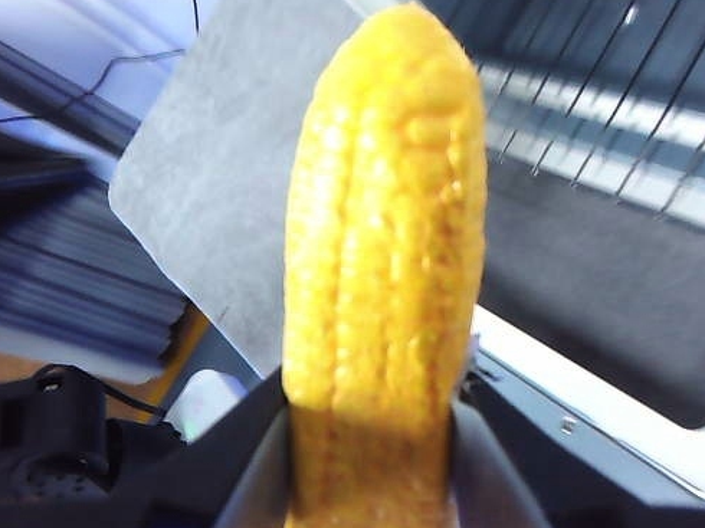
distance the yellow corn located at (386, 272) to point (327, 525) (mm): 44
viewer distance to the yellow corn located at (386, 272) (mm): 101
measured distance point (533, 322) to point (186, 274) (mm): 369
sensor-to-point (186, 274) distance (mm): 639
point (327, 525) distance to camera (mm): 108
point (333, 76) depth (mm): 103
